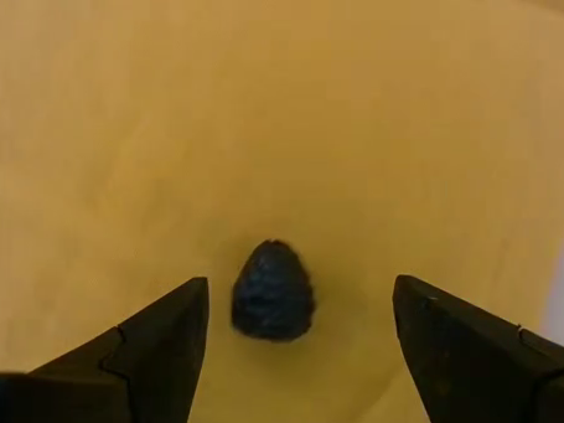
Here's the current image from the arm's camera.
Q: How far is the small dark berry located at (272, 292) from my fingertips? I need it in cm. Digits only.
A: 0.6
